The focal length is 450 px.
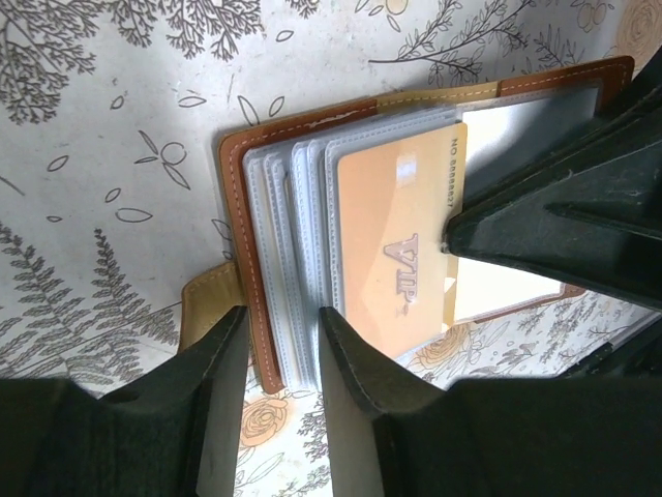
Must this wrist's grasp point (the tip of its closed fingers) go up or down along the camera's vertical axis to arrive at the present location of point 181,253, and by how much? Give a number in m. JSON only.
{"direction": "up", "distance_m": 0.019}

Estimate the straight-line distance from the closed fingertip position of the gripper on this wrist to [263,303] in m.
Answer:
0.008

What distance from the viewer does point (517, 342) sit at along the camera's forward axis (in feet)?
0.934

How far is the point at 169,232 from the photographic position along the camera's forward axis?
0.130 meters

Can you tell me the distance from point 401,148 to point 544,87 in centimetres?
6.2

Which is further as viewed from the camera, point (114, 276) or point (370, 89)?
point (370, 89)

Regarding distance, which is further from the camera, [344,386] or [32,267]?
[32,267]

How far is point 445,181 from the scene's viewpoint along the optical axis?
0.513ft

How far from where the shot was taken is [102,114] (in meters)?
0.108

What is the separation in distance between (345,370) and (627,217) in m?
0.121

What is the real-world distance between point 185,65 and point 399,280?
0.099 metres

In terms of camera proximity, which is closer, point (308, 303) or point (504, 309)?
point (308, 303)

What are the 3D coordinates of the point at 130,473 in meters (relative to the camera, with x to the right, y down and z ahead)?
(-0.022, 0.025, 0.047)

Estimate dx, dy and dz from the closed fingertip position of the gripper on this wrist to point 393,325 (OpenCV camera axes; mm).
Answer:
(39, 9, 21)

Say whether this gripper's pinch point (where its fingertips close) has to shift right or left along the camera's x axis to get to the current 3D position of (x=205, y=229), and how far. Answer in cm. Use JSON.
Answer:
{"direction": "left", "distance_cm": 2.4}

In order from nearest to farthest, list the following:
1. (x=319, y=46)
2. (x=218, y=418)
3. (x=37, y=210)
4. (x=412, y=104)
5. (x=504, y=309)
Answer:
(x=218, y=418) → (x=37, y=210) → (x=319, y=46) → (x=412, y=104) → (x=504, y=309)

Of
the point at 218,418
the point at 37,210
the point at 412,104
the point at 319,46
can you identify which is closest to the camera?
the point at 218,418

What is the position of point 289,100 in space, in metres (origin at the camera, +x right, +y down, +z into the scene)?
(-0.013, -0.045, 0.135)

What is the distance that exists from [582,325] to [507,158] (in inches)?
8.36

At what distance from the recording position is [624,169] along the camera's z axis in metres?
0.151

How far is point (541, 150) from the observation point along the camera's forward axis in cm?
17.6

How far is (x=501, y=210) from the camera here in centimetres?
15.7

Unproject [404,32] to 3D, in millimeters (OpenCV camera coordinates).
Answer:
(24, -71, 149)

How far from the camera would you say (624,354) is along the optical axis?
38.2 centimetres

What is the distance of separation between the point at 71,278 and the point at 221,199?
0.159 ft

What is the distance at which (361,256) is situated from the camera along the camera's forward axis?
0.485 ft

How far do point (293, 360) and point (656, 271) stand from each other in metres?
0.129
